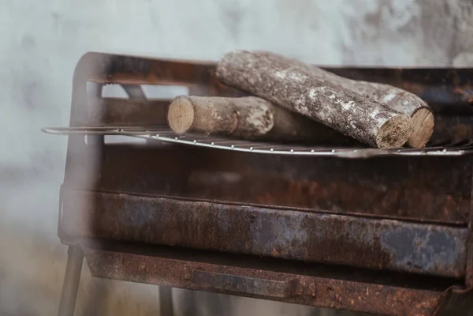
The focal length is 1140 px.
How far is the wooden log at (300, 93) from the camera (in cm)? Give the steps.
Opposite edges: (221, 58), (408, 138)
True span ~ 28.1 cm
Span in the image = sqrt((408 - 221)**2 + (138 - 58)**2) = 203 px
Distance from the camera = focal length * true span / span in the image = 1140 * 28.1 / 203 = 157.8 cm
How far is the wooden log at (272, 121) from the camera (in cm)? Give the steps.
Opposite edges: (169, 127), (351, 139)
True span ~ 26.1 cm
Span in the image = sqrt((351 - 169)**2 + (139 - 127)**2) = 182 px
Distance from the camera = focal length * true span / span in the image = 1140 * 26.1 / 182 = 163.5 cm
